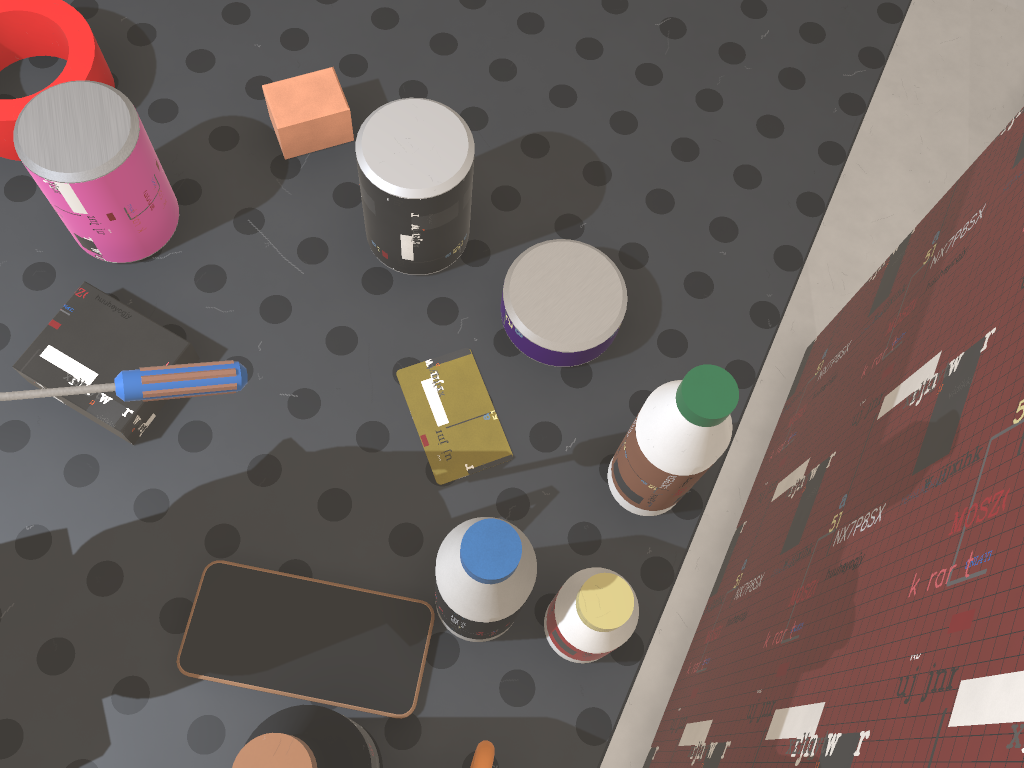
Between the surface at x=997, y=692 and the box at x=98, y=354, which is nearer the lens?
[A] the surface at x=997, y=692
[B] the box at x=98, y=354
A
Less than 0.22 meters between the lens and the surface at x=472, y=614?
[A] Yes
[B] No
B
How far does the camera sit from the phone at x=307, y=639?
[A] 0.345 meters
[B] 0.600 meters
B
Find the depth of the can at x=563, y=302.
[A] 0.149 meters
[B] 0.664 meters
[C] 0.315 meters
B
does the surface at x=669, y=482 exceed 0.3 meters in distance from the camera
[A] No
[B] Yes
B
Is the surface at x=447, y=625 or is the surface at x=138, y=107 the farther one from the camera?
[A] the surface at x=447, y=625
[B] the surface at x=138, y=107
B
